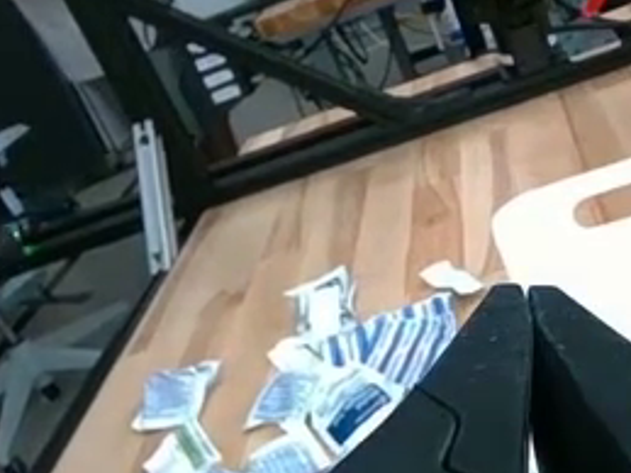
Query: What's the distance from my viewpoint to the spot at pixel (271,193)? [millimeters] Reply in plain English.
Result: The z-distance from the camera to the spot at pixel (271,193) is 815 millimetres.
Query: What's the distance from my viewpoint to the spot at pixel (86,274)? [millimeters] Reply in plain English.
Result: The z-distance from the camera to the spot at pixel (86,274) is 3630 millimetres.
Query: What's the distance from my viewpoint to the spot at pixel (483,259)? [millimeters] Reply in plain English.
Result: The z-distance from the camera to the spot at pixel (483,259) is 524 millimetres.
